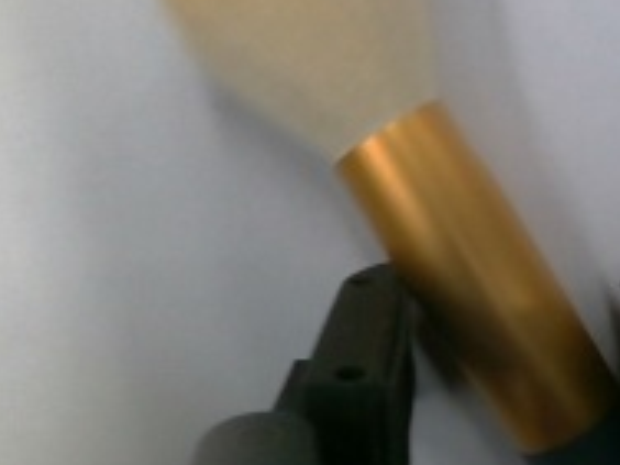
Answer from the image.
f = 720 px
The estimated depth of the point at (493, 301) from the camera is 0.075 metres.
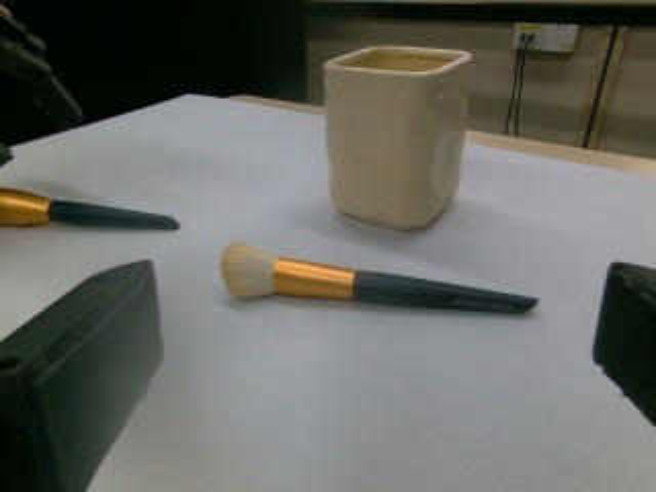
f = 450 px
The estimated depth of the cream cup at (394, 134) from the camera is 0.273 metres.
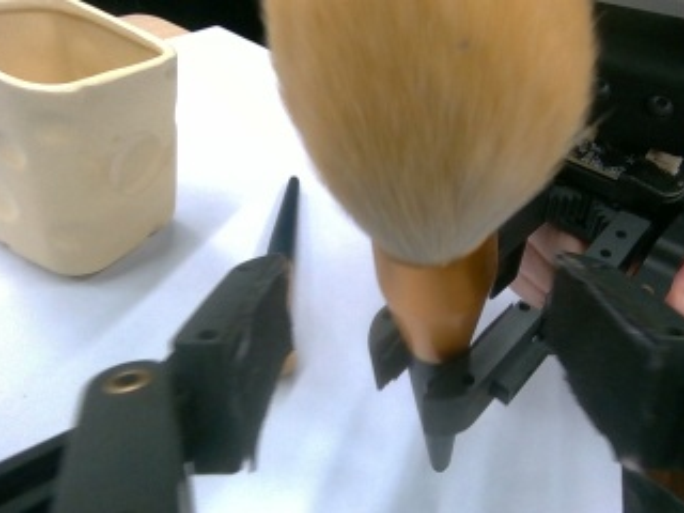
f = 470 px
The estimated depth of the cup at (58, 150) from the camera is 0.196 metres.
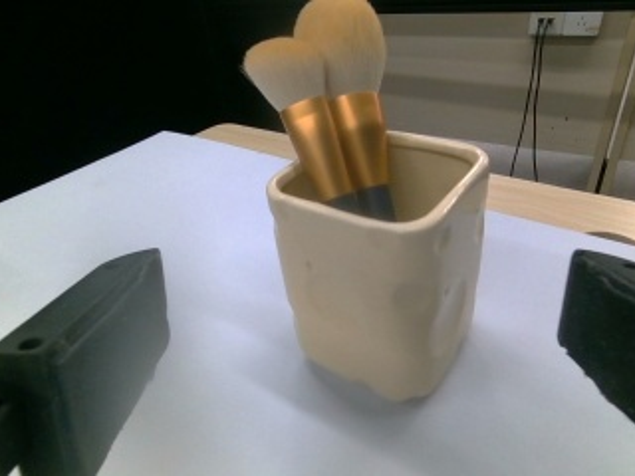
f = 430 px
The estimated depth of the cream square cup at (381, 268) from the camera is 0.162 metres.
